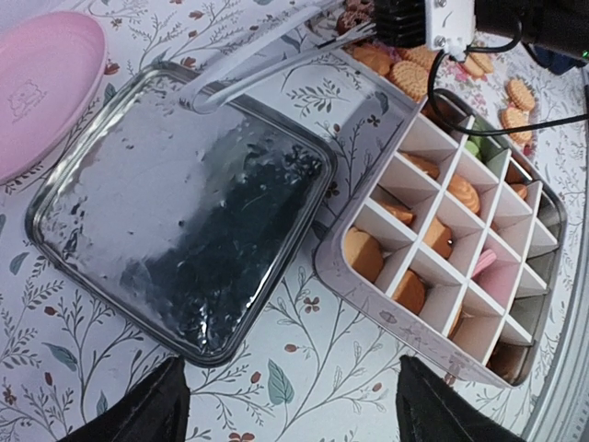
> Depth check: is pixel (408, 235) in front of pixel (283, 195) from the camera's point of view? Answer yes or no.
yes
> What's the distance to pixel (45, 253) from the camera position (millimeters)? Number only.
173
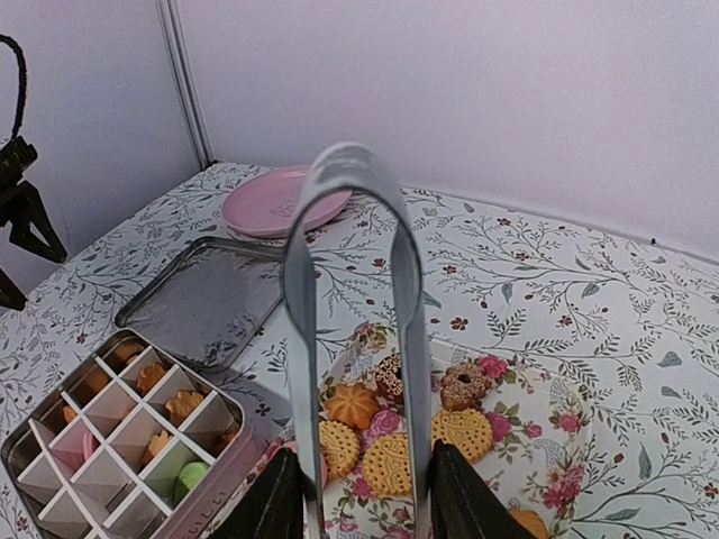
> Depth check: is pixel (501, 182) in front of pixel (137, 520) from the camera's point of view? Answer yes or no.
no
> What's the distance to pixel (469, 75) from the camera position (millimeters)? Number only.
448
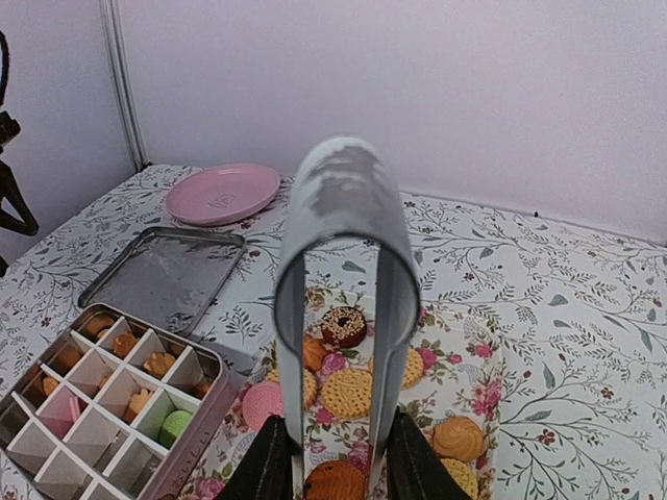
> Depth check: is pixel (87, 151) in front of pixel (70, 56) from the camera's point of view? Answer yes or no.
no
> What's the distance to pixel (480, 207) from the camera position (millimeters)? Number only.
538
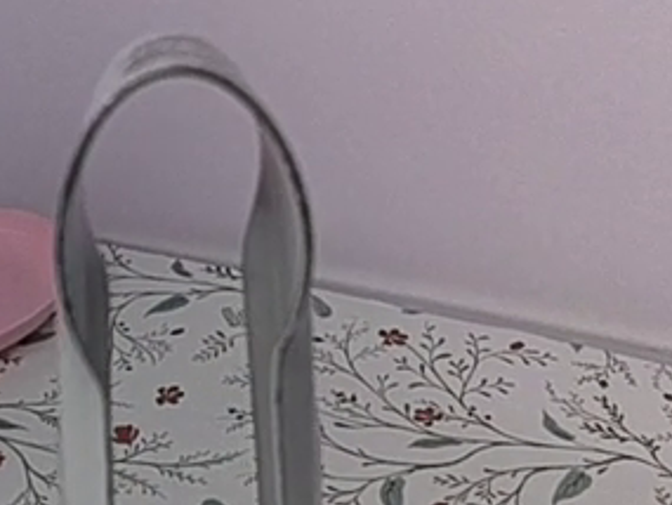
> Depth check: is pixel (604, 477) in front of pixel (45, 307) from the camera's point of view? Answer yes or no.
yes
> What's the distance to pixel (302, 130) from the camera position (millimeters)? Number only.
532
